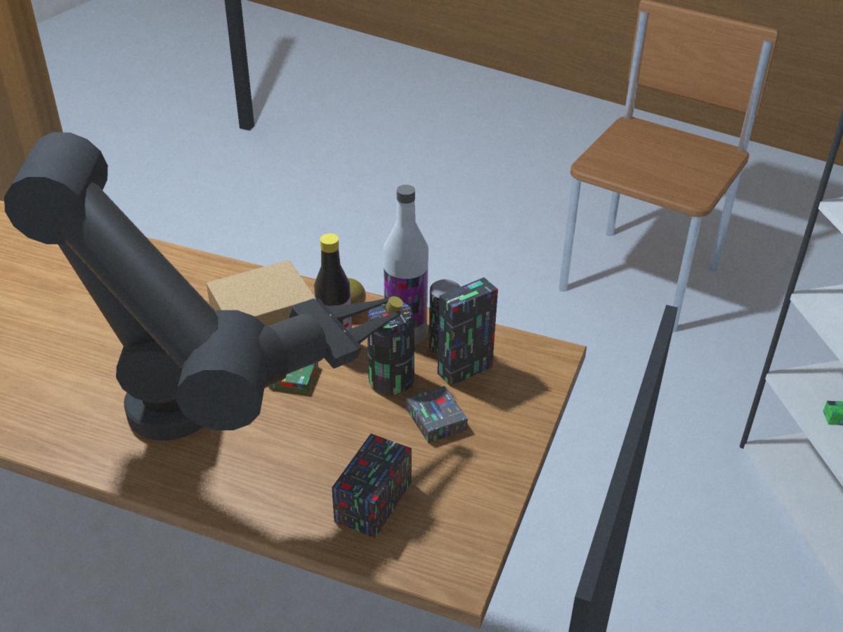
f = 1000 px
Prompt: Along the viewing direction, how far away is the box seen at x=436, y=414 in metres? A rough figure will do. Number only.
Response: 1.6

Prompt: Less than 1.1 m between the lens and the bottle seen at x=407, y=262?
Response: nope

Prompt: How far does the camera sit from the cylinder seen at x=393, y=305 in metres? A rough figure will do. Number only.
Response: 1.5

Prompt: Give me the range from the camera to the spot at pixel x=160, y=244. Report lengths in metres. A rough figure will do. Number only.
Response: 2.0

